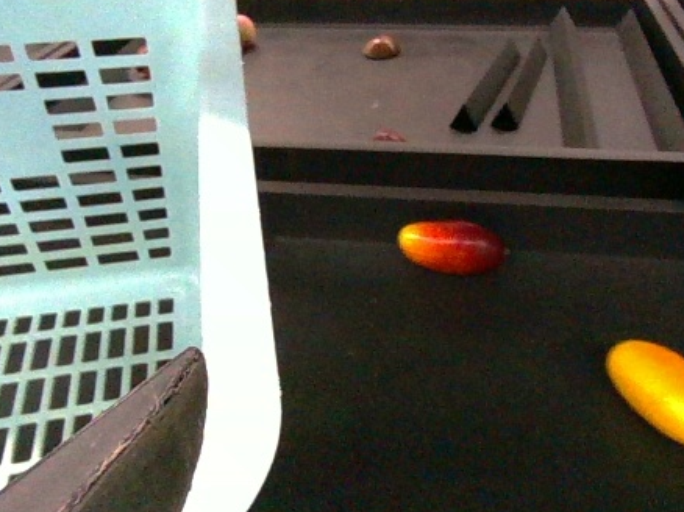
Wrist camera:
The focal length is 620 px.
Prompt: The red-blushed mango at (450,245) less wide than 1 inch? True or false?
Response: False.

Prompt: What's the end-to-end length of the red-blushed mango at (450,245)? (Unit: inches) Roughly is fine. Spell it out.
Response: Five inches.

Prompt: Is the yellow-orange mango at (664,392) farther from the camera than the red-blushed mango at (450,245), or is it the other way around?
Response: The red-blushed mango.

